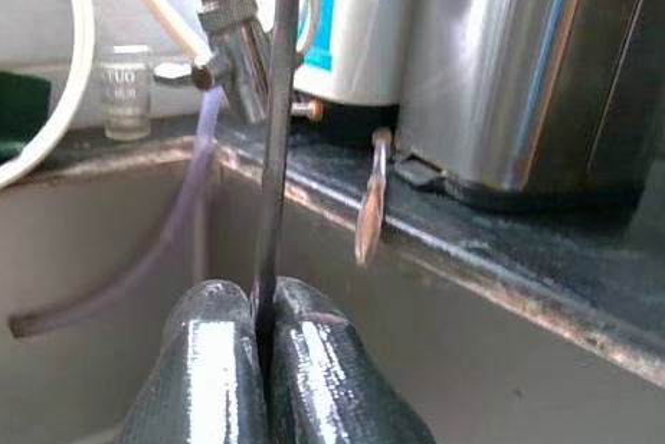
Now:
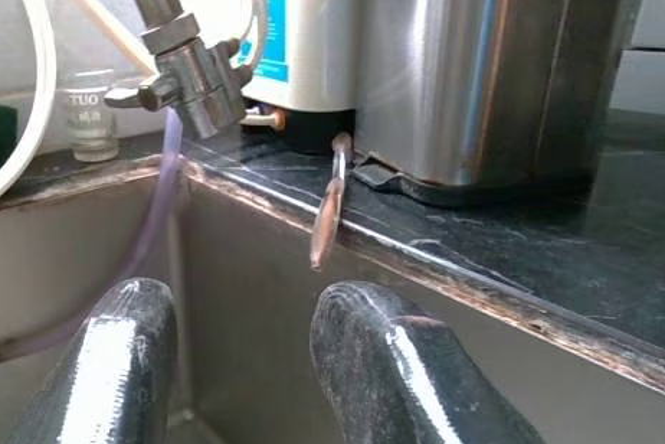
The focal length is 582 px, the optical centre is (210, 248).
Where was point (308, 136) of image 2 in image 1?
[346, 128]
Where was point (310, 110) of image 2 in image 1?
[350, 102]
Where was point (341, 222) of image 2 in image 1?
[385, 220]
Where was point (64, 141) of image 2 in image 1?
[95, 118]
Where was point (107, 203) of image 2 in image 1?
[136, 184]
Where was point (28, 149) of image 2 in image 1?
[61, 123]
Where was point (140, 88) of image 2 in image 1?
[193, 66]
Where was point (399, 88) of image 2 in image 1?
[449, 84]
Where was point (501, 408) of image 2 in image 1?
on the gripper
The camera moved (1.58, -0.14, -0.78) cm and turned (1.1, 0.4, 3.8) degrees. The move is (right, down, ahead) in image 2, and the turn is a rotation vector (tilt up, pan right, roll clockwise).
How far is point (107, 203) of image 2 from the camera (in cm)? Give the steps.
Match in image 1: (136, 184)
Lens distortion: small
With the camera's turn undone = (136, 184) rotated by (-1.1, -0.4, -3.8) degrees = (128, 200)
Parallax in x = 128 - 107 = 21 px
Pixels from centre = 128 - 210 = -82 px
Depth = (focal length * move right - pixels from centre * move ahead) / parallax = (582 * 1.58 - (-82) * (-0.78)) / 21 = (919.56 - 63.96) / 21 = 855.6 / 21 = 40.7 cm
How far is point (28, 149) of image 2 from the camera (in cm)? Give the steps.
Match in image 1: (61, 123)
Lens distortion: small
With the camera's turn undone = (61, 123) rotated by (-1.1, -0.4, -3.8) degrees = (50, 145)
Parallax in x = 50 - 28 = 22 px
Pixels from centre = 50 - 210 = -160 px
Depth = (focal length * move right - pixels from centre * move ahead) / parallax = (582 * 1.58 - (-160) * (-0.78)) / 22 = (919.56 - 124.8) / 22 = 794.76 / 22 = 36.1 cm
